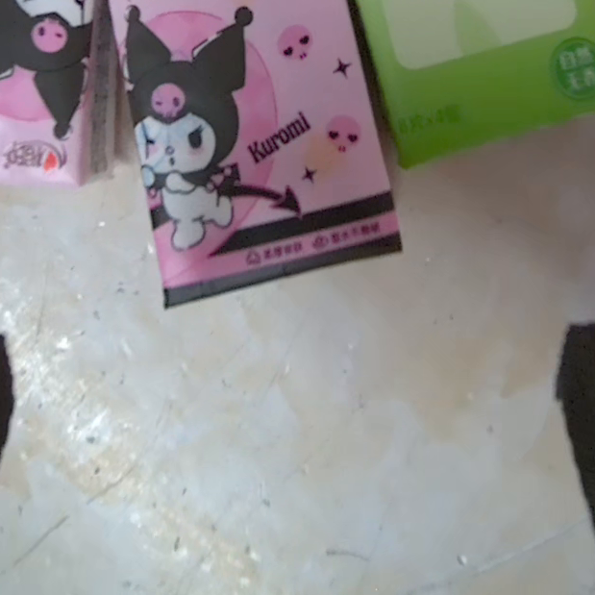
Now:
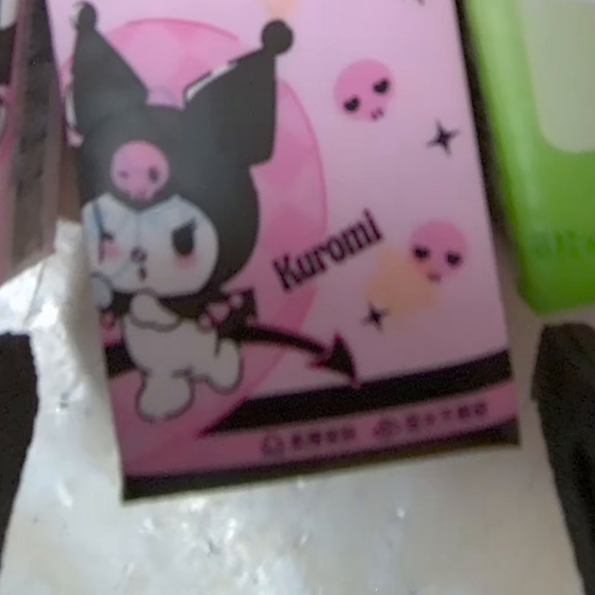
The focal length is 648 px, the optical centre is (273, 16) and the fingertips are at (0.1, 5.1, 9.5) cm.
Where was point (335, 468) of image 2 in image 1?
[291, 272]
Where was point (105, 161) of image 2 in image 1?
[147, 97]
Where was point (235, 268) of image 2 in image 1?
[226, 153]
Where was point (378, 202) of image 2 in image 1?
[306, 107]
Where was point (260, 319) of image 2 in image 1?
[242, 181]
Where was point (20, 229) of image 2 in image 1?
[95, 153]
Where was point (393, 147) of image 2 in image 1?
[313, 74]
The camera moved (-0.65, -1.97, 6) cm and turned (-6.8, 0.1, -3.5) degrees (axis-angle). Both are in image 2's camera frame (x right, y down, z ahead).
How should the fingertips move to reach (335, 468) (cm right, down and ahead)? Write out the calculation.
Match in image 1: (291, 272)
Lens distortion: small
Without the rotation = (291, 272) rotated by (6.8, -0.1, 3.5) degrees = (276, 187)
Shift in y = 187 - 468 = -281 px
Pixels from centre = 187 - 16 = 171 px
Depth = (focal length × move down - pixels from centre × move ahead) / shift = (648 × (-1.97) - 171 × 6) / (-281) = (-1276.56 - 1026) / (-281) = -2302.56 / (-281) = 8.2 cm
Right of the camera ≈ 0.8 cm
Down from the camera ≈ 5.4 cm
Offset = (right, down, depth) - fingertips = (0.8, 5.4, 8.2) - (0.1, 5.1, 9.5) = (0.7, 0.3, -1.3) cm
Is that point where the fingertips would close? yes
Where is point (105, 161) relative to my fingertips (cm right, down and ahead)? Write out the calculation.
Match in image 1: (147, 97)
Lens distortion: small
Without the rotation = (147, 97) rotated by (6.8, -0.1, 3.5) degrees = (144, 12)
Shift in y = 12 - 161 = -149 px
Pixels from centre = 12 - 16 = -4 px
Depth = (focal length × move down - pixels from centre × move ahead) / shift = (648 × (-1.97) - (-4) × 6) / (-149) = (-1276.56 - (-24)) / (-149) = -1252.56 / (-149) = 8.4 cm
Right of the camera = (x - centre x) × depth / focal length = (105 - 273) × 8.4 / 648 = -2.2 cm
Down from the camera = (y - centre y) × depth / focal length = (161 - 16) × 8.4 / 648 = 1.9 cm
Offset = (right, down, depth) - fingertips = (-2.2, 1.9, 8.4) - (0.1, 5.1, 9.5) = (-2.3, -3.2, -1.1) cm
Is that point where the fingertips would close? no
